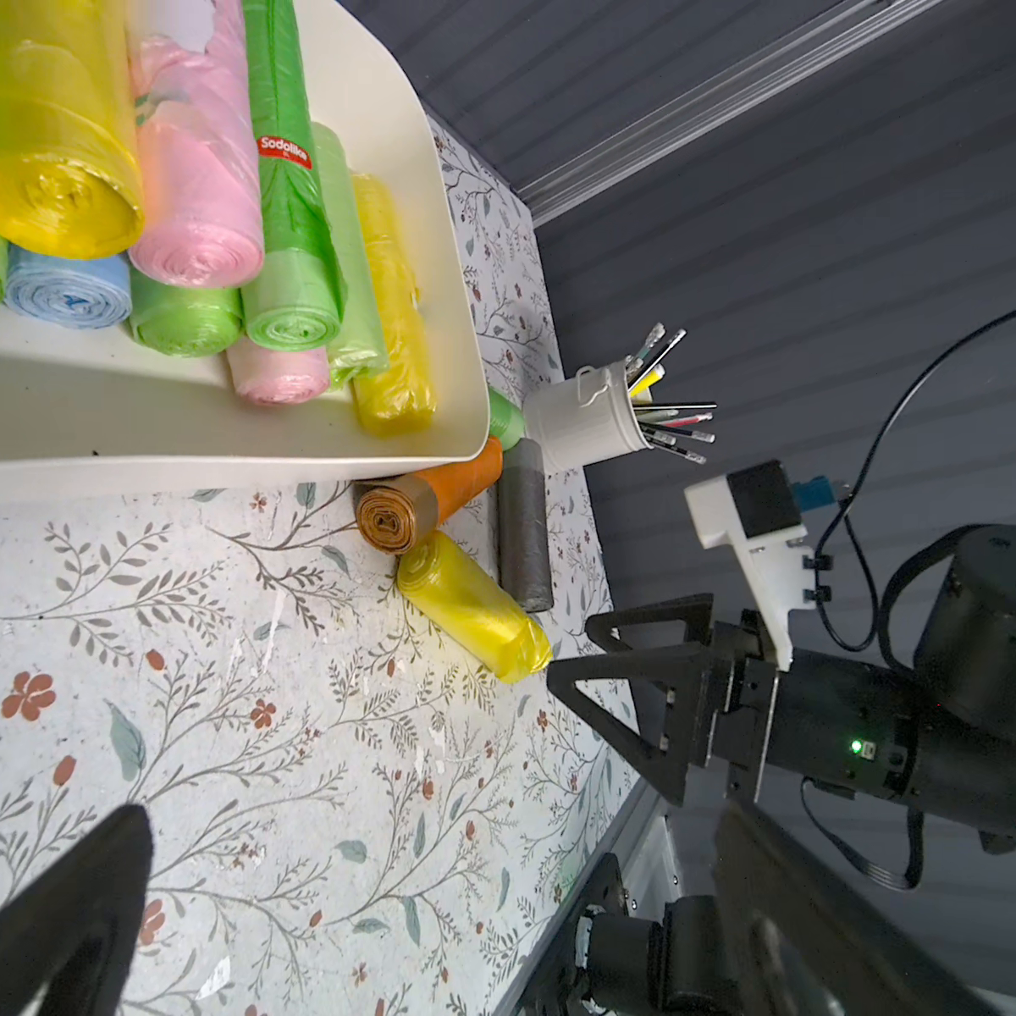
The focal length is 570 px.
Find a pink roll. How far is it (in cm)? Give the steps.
Location: (273, 378)
Edges: (230, 367), (329, 381)
Apparent size = √((329 - 230)² + (381 - 367)²) = 100 px
True size ≈ 5.0 cm
Depth = focal length · true size / apparent size = 570 · 5.0 / 100 = 28.5 cm
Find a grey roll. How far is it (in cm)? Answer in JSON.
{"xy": [522, 484], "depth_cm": 51.1}
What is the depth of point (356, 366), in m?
0.327
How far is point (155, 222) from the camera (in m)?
0.199
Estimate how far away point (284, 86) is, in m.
0.255
